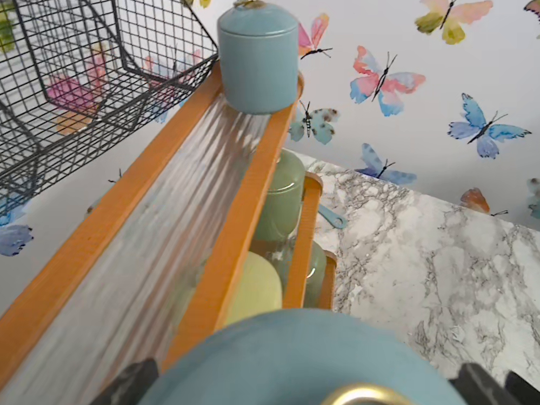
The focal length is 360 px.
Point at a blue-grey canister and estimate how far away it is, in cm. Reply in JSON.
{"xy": [257, 25], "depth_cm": 32.2}
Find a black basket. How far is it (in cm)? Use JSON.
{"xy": [73, 56], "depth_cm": 42.7}
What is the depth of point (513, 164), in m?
0.734
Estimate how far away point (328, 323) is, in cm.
7.8
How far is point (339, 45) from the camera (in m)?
0.756
